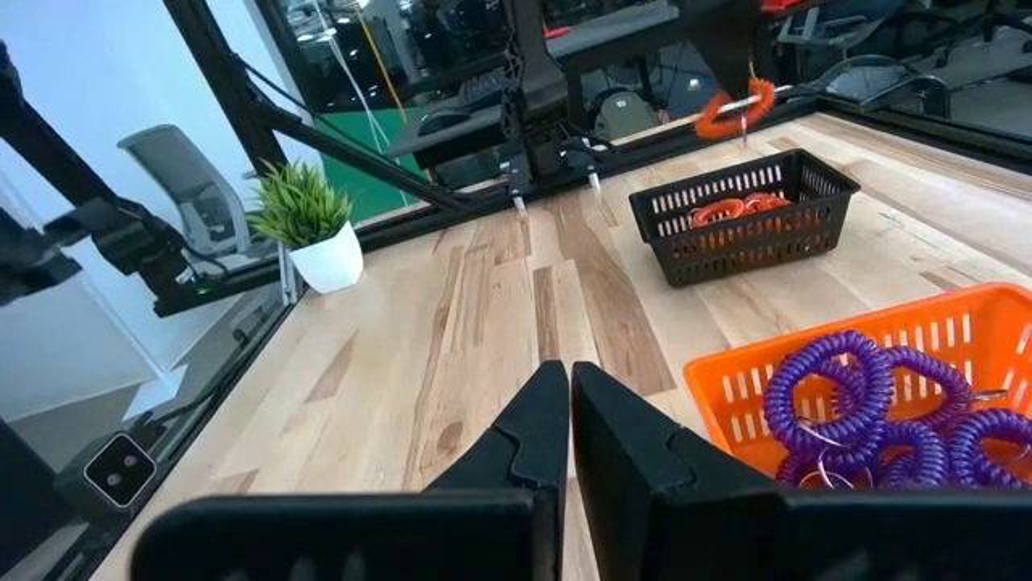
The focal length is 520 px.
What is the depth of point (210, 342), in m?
3.225
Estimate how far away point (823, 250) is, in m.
0.404
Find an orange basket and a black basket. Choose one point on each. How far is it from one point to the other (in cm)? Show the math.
Orange basket: at (965, 325), depth ≈ 24.4 cm
Black basket: at (782, 234), depth ≈ 39.4 cm
Difference in the image plane ≈ 6.0 cm
Depth difference = 39.4 − 24.4 = 15.0 cm
Total distance = √(difference in the image plane² + depth difference²) = √(6.0² + 15.0²) = 16.2 cm
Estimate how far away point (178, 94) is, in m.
3.151
